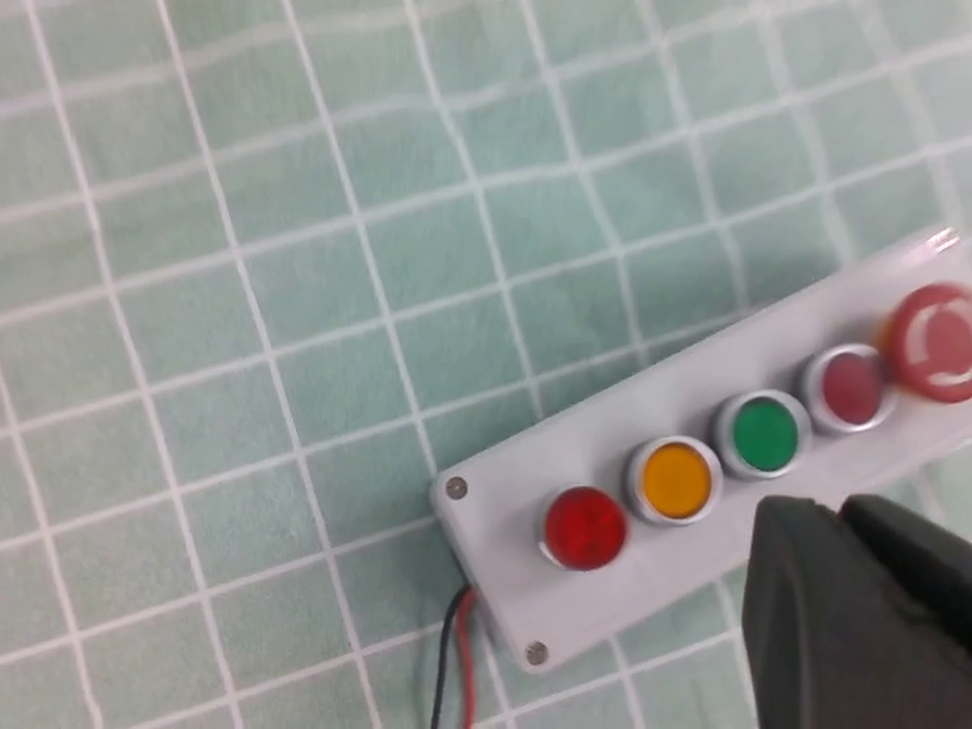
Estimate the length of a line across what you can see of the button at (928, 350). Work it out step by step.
Actual size ≈ 3.6 cm
Opposite edges: (928, 286), (928, 397)
Size in the image = 397 - 286 = 111 px
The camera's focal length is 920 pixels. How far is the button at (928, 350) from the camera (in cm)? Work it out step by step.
Distance from the camera = focal length * actual size / size in the image = 920 * 3.6 / 111 = 29.8 cm
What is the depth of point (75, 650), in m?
0.338
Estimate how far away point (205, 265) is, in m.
0.356
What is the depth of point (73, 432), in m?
0.346
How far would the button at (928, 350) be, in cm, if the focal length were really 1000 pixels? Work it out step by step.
Distance from the camera = focal length * actual size / size in the image = 1000 * 3.6 / 111 = 32.4 cm
